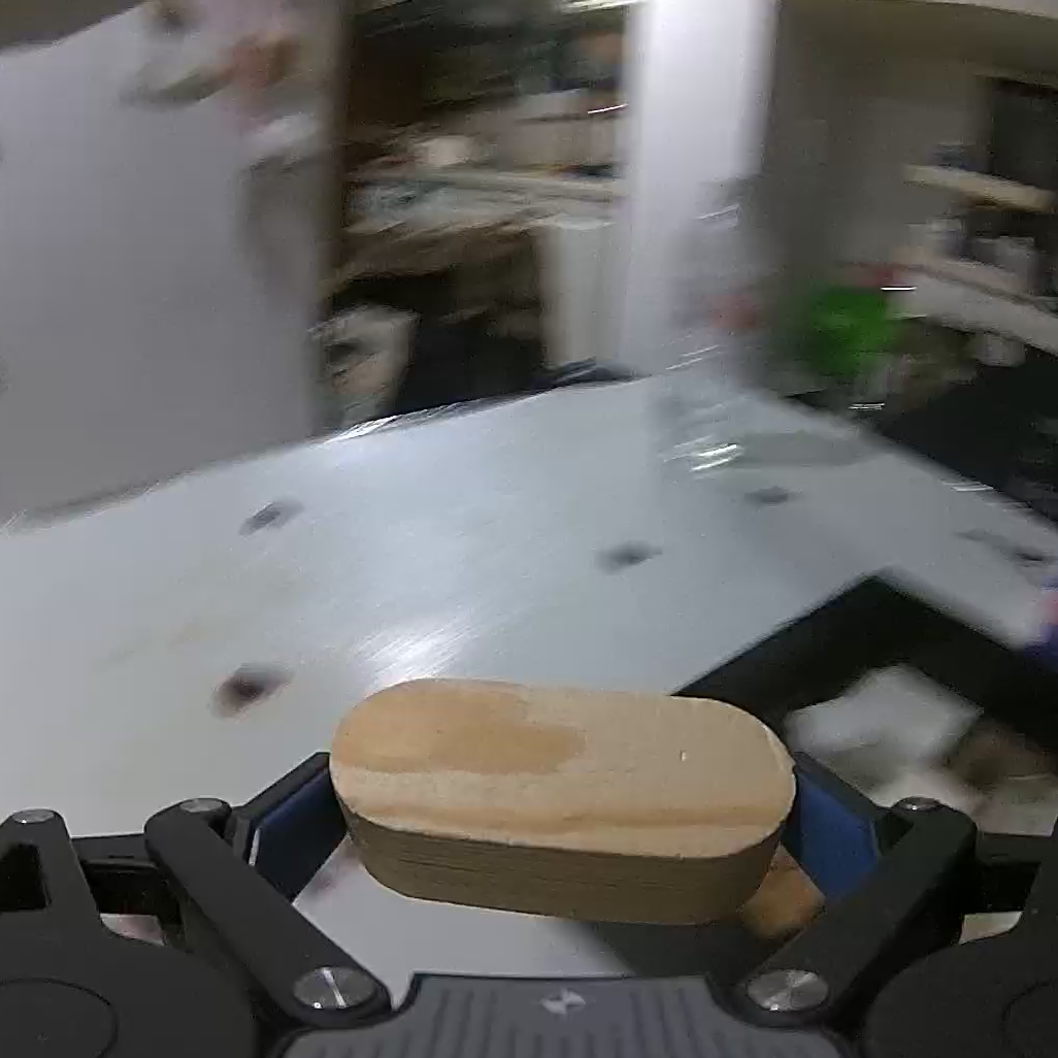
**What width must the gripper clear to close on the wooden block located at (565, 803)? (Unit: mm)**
Close to 36 mm.

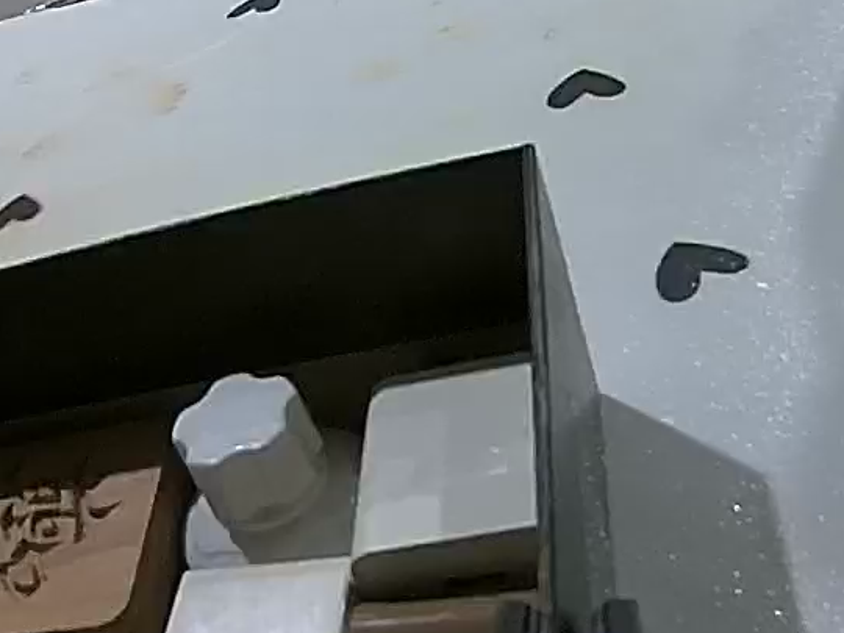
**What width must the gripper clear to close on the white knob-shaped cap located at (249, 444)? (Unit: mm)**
Close to 27 mm.

